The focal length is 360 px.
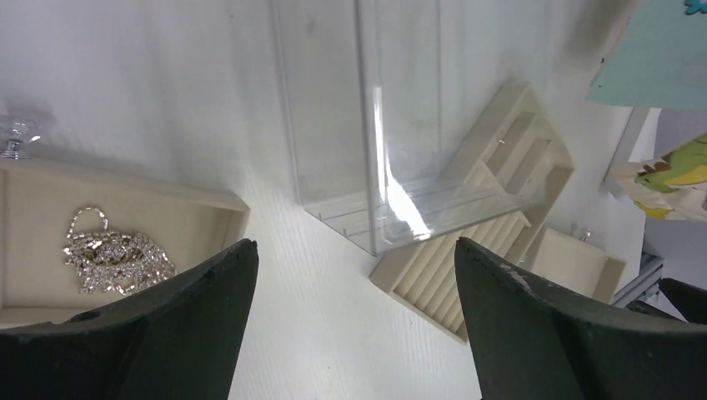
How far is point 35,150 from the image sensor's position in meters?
0.184

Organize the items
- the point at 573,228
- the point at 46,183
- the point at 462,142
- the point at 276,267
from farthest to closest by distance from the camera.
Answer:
1. the point at 573,228
2. the point at 462,142
3. the point at 276,267
4. the point at 46,183

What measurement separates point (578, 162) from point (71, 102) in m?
0.492

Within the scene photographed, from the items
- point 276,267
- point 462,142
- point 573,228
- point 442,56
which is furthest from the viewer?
point 573,228

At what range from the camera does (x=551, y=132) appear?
1.258 ft

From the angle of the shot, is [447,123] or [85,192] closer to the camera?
[85,192]

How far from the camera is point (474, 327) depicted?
0.122m

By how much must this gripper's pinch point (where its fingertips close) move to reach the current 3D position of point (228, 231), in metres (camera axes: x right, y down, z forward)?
(-0.083, 0.001, 0.085)

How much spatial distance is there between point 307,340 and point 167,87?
21.4 centimetres

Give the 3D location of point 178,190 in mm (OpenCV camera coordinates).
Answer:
(-109, -6, 215)

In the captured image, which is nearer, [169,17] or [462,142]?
[169,17]

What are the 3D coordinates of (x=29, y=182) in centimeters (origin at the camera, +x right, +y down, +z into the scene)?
(-16.9, -1.0, 18.3)

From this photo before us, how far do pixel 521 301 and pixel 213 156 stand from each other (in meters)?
0.201

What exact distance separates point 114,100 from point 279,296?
168mm

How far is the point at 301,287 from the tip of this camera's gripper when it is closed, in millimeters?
150

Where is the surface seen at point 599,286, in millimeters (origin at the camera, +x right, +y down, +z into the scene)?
(358, 127, 531)

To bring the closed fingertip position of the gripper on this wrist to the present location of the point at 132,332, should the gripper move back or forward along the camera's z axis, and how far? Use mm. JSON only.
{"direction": "back", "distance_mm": 83}

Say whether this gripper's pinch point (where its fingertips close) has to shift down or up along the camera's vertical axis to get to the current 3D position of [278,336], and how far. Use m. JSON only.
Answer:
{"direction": "down", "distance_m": 0.088}

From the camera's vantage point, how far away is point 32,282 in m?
0.193

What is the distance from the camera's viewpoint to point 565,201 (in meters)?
0.448

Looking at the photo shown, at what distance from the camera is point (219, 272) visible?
0.106 metres

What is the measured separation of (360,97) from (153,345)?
23.1cm

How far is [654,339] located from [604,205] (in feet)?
1.784

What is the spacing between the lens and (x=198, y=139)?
22.2 centimetres

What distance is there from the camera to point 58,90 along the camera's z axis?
183 mm

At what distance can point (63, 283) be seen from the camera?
20.0cm

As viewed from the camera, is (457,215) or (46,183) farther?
(457,215)
